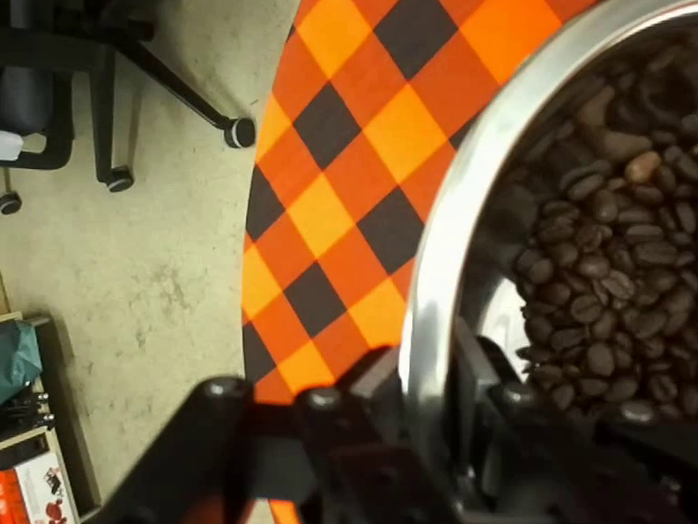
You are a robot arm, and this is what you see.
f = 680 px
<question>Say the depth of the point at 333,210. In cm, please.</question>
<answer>Estimated at 44.1cm.</answer>
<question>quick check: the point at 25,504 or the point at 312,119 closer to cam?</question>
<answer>That's the point at 312,119.</answer>
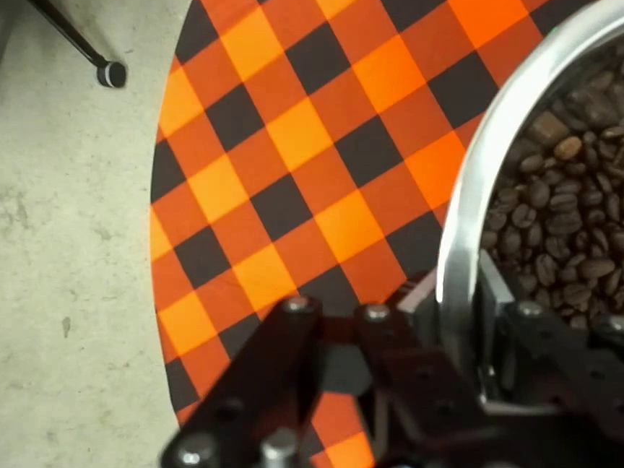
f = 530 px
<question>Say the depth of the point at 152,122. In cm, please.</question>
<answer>Estimated at 128.9cm.</answer>
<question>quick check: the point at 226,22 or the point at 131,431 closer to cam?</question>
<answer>That's the point at 226,22.</answer>
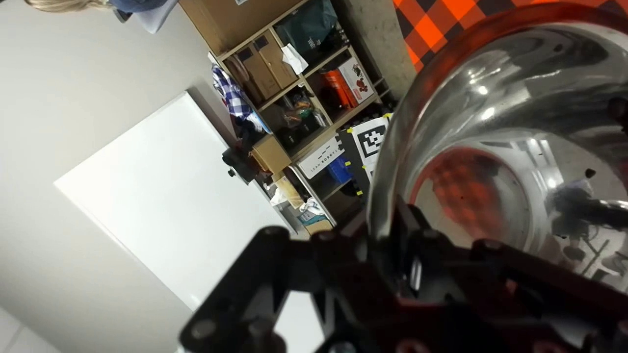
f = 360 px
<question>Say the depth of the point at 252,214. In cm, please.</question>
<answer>Estimated at 287.1cm.</answer>
